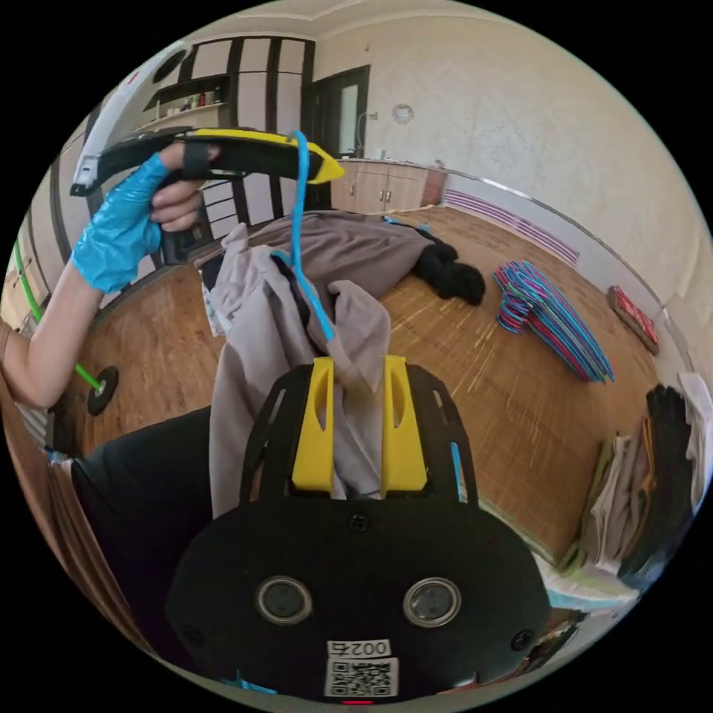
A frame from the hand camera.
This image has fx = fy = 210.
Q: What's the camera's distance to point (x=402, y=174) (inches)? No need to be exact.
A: Looks like 57 in.
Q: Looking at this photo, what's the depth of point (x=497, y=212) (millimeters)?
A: About 1395 mm from the camera.
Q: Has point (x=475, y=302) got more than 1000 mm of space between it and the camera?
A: No.
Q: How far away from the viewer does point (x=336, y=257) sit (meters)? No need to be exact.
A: It's 0.57 m away.
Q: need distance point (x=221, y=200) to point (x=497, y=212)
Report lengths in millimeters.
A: roughly 3270 mm
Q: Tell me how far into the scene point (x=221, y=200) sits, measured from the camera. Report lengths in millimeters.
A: Roughly 1923 mm from the viewpoint.
